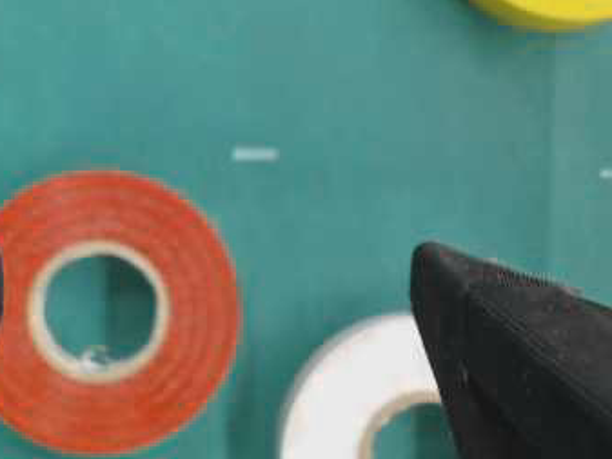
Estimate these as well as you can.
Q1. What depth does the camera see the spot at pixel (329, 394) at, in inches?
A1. 12 in.

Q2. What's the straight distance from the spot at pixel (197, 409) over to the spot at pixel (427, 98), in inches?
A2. 4 in.

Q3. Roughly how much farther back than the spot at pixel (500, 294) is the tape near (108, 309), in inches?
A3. 7 in.

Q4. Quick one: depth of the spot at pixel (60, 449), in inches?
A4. 12 in.

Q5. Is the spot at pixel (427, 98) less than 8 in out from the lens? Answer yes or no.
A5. No.

